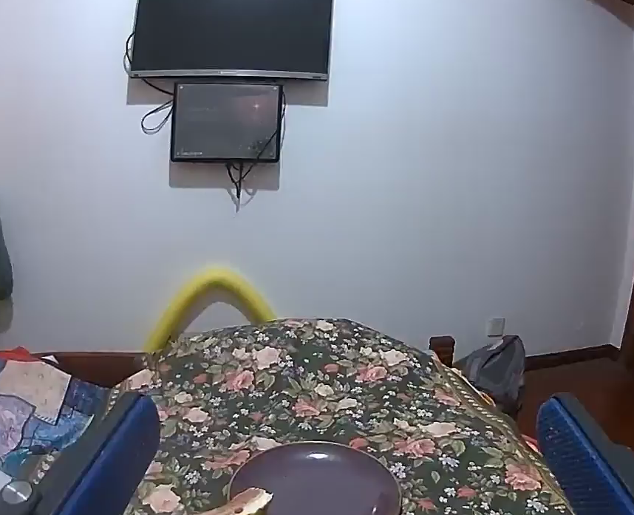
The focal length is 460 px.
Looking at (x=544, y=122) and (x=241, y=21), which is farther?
(x=544, y=122)

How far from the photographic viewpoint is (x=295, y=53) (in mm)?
1537

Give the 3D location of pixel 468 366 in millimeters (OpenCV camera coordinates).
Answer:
(586, 427, 1671)

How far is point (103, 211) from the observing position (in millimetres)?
1595

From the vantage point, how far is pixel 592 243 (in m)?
2.034

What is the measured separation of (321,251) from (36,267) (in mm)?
1167

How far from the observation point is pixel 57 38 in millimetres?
1421

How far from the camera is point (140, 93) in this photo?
60.44 inches

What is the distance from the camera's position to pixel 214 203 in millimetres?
1671

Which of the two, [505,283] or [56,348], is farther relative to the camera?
[505,283]

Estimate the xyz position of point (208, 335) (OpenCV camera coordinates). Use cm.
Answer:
(-24.7, 17.4, 100.4)

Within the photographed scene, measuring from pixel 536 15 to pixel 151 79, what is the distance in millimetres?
1712

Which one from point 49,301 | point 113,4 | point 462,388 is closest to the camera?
point 462,388

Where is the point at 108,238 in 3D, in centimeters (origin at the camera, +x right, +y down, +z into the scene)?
(-80.2, -7.6, 161.6)

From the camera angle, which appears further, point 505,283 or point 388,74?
point 505,283

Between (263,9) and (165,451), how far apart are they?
1492 millimetres

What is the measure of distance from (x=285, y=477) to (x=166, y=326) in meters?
1.305

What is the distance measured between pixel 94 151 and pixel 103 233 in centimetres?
31.4

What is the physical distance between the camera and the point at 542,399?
5.956ft

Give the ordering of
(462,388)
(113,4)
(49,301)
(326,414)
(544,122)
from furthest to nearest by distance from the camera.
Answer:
(544,122)
(49,301)
(113,4)
(462,388)
(326,414)

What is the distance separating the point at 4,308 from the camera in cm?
157.6

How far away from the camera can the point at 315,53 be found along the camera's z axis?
5.090 feet

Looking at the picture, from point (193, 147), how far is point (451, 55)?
110.5 centimetres
